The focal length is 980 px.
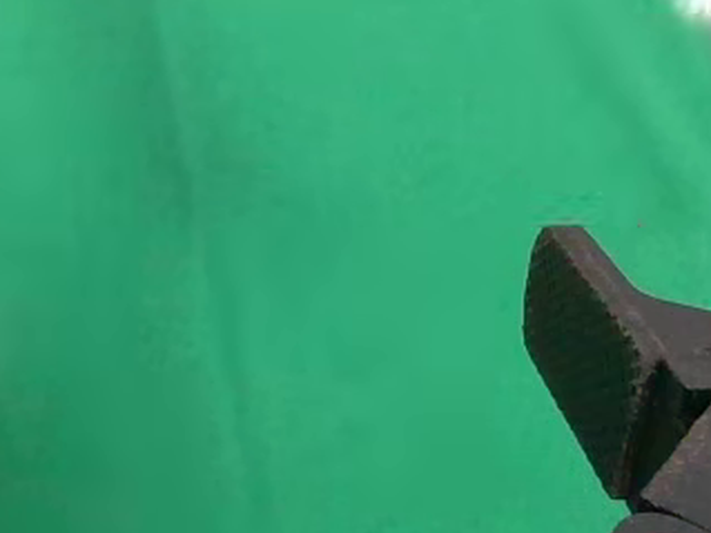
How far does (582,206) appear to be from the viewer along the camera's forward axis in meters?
0.583

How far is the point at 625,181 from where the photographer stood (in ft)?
1.963

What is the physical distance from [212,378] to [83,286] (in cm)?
8.5

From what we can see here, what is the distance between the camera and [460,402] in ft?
1.670

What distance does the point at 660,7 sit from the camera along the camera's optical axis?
681mm

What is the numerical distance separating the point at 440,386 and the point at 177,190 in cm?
17.6

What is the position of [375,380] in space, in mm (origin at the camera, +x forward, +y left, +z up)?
(507, -8, -57)

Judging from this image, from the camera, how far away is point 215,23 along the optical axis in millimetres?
609

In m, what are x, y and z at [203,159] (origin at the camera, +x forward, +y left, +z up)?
(0.553, 0.088, 0.062)

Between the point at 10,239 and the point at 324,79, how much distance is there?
21.7 centimetres

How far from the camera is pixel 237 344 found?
50.3 cm

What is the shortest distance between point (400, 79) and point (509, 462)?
243 millimetres

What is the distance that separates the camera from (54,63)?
56.7cm

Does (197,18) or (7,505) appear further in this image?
(197,18)

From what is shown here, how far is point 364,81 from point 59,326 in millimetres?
244

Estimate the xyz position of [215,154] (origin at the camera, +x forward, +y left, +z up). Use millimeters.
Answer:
(556, 82, 64)

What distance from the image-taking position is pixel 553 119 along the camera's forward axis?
0.614 m

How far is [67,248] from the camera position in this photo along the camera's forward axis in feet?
1.680

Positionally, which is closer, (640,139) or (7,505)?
(7,505)

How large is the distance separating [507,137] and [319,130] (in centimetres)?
11.1
